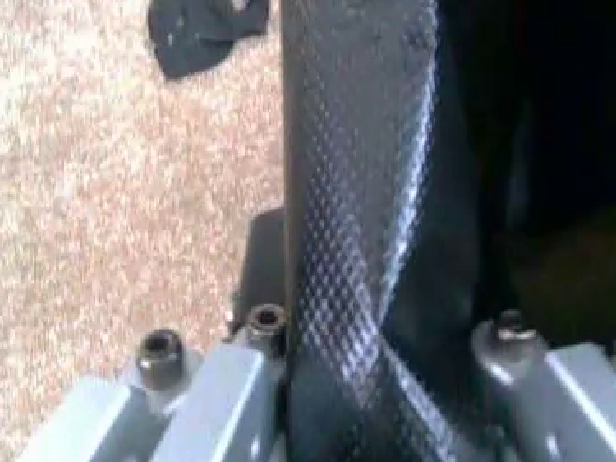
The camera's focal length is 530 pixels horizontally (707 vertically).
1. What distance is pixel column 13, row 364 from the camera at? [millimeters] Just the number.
311
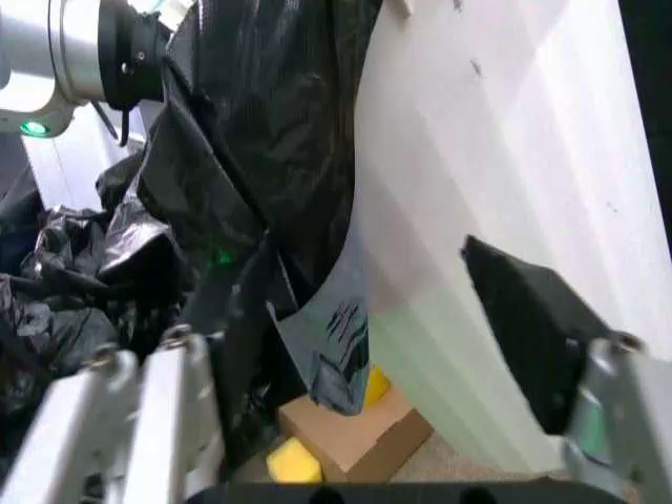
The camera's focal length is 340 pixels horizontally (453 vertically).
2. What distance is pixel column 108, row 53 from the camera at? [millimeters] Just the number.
261
